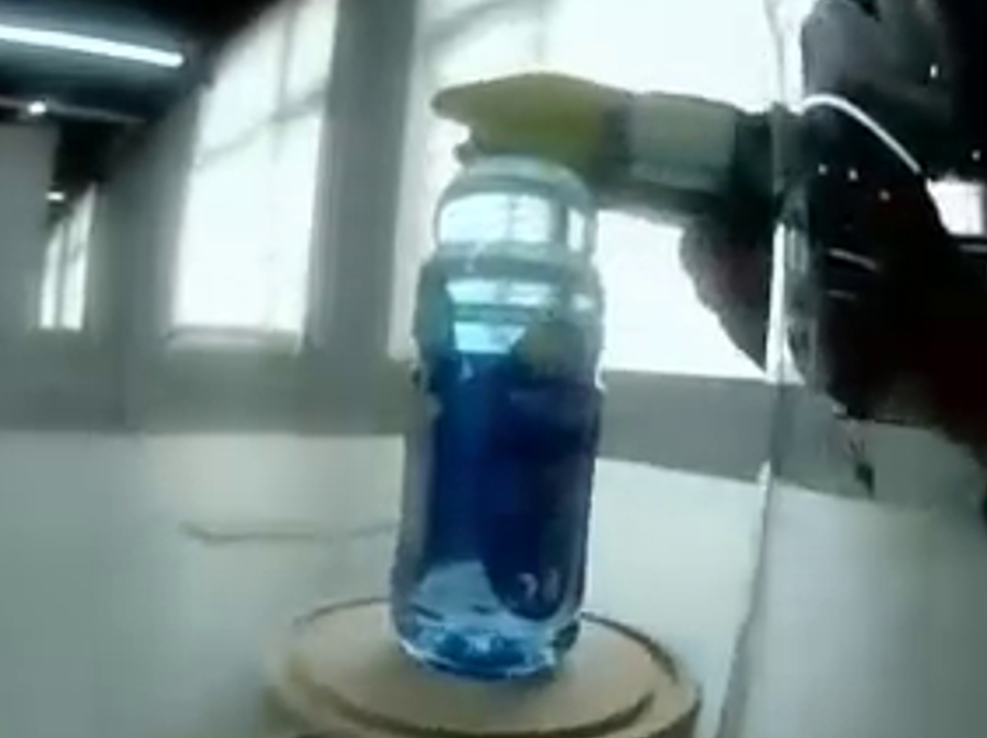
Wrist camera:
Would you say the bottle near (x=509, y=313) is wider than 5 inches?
no

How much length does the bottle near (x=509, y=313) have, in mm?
My estimate is 181 millimeters.

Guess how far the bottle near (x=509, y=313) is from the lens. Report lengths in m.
Roughly 0.24 meters.

